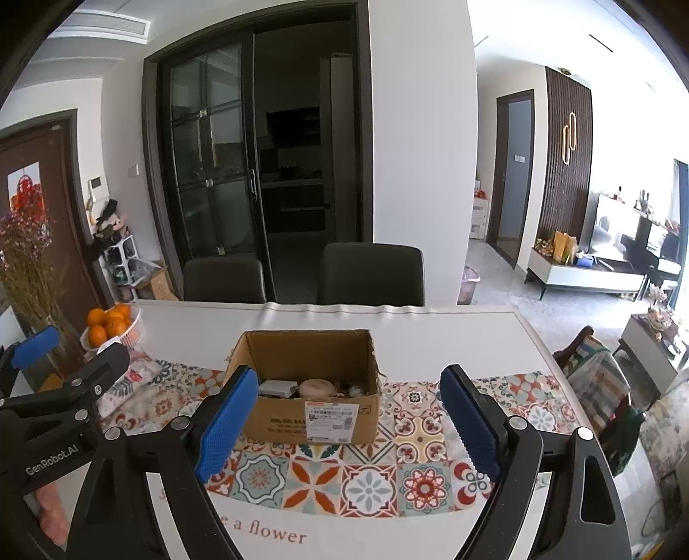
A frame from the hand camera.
the tiled runner at column 366, row 478 distance to camera - 36.4 cm
the spot at pixel column 467, row 489 distance to camera - 32.3 cm
the spot at pixel column 301, row 154 distance to camera - 311.9 cm
the spot at pixel column 396, row 331 distance to camera - 69.9 cm
the spot at pixel column 297, row 261 distance to camera - 286.6 cm
the spot at pixel column 202, row 148 distance to camera - 139.3 cm
